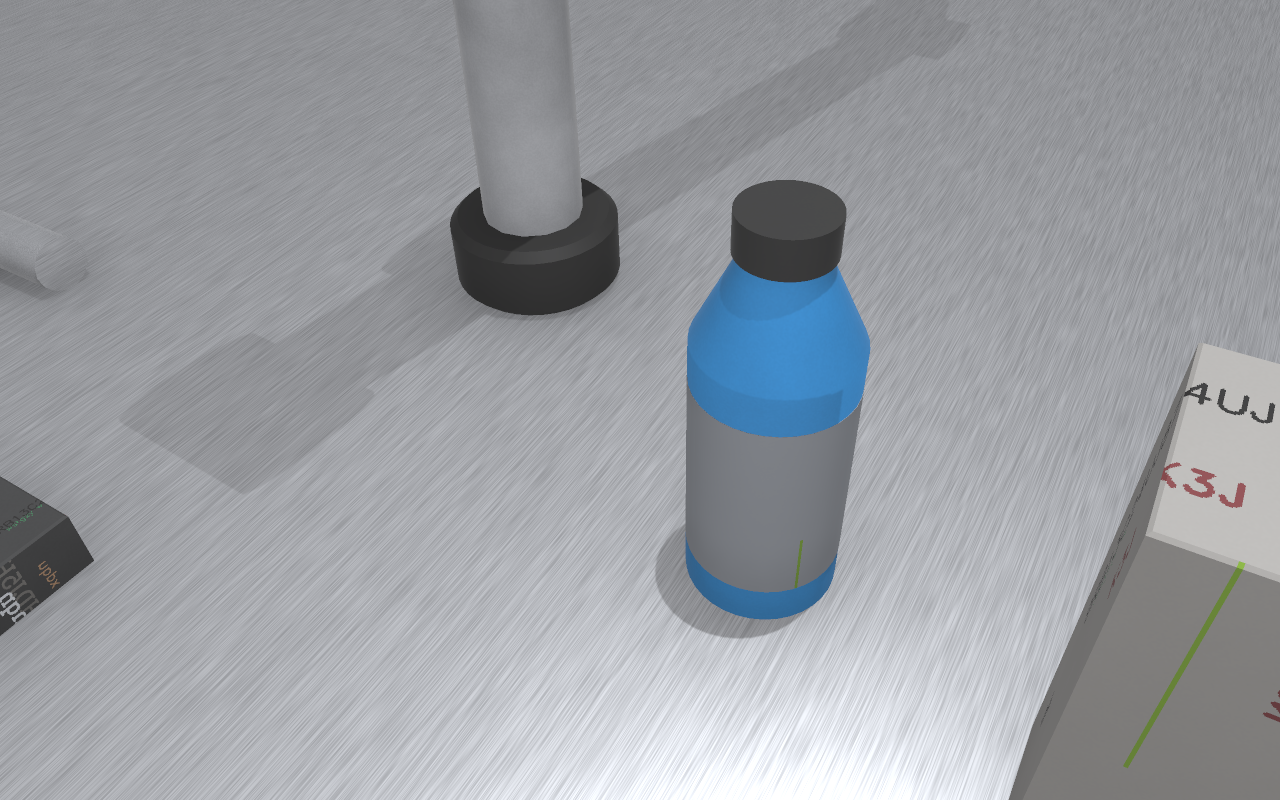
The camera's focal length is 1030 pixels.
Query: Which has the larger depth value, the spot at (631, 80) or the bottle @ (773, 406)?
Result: spot at (631, 80)
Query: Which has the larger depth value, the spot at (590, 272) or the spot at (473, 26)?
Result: spot at (590, 272)
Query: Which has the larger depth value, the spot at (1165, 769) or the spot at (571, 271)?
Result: spot at (571, 271)
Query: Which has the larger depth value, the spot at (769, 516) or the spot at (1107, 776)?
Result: spot at (769, 516)
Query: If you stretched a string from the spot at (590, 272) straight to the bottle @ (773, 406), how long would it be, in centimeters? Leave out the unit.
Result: 20.4
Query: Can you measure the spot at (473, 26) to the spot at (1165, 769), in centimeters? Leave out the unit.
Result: 34.1
